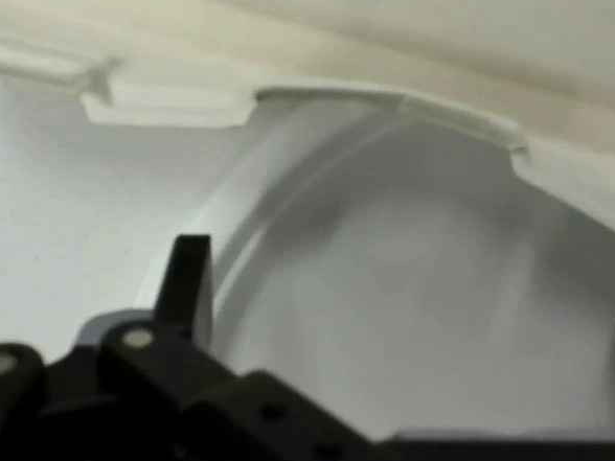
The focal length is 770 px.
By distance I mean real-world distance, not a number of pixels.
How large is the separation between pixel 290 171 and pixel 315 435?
10.3cm

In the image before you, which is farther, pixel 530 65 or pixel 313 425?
pixel 530 65

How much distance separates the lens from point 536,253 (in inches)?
8.34

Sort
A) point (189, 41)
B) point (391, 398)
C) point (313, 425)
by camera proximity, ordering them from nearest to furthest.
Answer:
1. point (313, 425)
2. point (189, 41)
3. point (391, 398)

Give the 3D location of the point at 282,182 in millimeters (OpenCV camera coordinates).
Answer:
(-6, -12, 185)

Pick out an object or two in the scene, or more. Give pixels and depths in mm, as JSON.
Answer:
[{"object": "round white dish", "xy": [403, 330], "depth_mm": 209}]

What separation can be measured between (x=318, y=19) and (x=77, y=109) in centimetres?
6.5

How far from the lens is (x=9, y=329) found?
19.5 cm

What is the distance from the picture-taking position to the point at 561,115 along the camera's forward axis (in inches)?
7.71

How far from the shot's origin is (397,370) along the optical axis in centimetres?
21.0

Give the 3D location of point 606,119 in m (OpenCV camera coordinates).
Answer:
(0.075, -0.028, 0.197)

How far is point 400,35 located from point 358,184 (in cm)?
4.0

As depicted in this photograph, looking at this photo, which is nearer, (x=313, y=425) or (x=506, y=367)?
(x=313, y=425)

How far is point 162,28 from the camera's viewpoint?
0.19 meters

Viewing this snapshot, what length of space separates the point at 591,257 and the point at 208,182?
0.11 m

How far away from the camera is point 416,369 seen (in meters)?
0.21

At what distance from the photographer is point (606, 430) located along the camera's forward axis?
0.22m

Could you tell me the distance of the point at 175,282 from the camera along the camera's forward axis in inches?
5.27
